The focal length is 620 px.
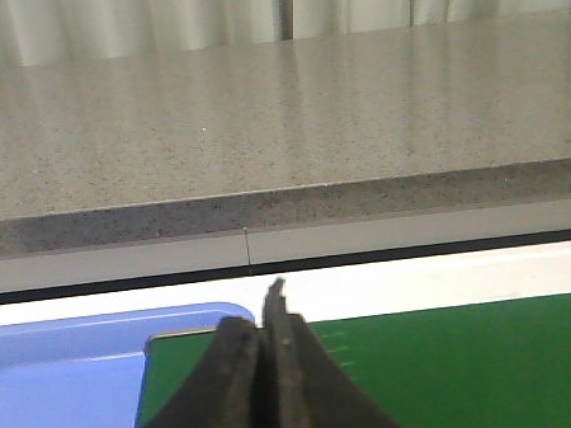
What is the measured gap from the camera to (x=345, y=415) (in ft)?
0.261

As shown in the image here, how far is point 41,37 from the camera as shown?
1108 millimetres

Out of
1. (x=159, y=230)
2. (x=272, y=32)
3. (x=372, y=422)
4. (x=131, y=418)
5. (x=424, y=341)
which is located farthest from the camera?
(x=272, y=32)

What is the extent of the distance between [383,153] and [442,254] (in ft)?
0.398

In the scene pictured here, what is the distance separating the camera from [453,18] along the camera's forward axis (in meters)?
1.181

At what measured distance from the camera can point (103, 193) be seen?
616 millimetres

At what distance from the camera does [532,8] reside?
47.68 inches

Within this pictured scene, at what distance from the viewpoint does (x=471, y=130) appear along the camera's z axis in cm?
69.6

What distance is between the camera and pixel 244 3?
1118mm

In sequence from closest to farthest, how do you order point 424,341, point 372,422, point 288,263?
point 372,422, point 424,341, point 288,263

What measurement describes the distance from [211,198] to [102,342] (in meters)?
0.164

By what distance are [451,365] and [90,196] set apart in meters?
0.380

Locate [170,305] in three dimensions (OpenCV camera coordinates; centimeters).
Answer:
(-11.1, 8.8, 60.0)

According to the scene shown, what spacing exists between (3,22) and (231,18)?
15.82 inches

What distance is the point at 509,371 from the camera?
1.299 ft

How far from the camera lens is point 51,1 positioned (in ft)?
3.596

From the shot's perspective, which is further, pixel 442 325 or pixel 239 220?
pixel 239 220

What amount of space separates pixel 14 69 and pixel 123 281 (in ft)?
2.177

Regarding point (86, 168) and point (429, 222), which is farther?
point (86, 168)

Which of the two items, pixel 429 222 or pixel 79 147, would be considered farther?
pixel 79 147

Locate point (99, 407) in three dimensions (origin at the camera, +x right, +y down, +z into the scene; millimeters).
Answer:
(-146, 151, 487)

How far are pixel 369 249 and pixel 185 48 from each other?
0.649 meters

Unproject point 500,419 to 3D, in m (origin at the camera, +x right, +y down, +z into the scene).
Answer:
(0.122, 0.117, 0.364)
